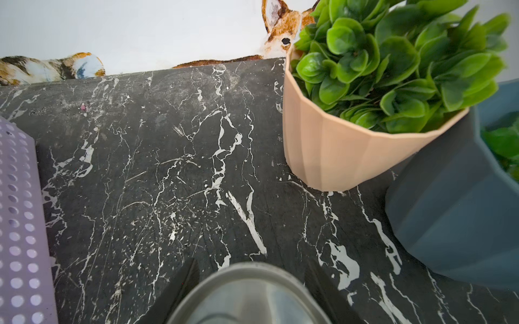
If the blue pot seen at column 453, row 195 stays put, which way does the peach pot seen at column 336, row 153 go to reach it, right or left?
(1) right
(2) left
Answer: 1
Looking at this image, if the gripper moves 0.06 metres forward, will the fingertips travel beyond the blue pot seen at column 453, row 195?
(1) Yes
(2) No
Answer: 1
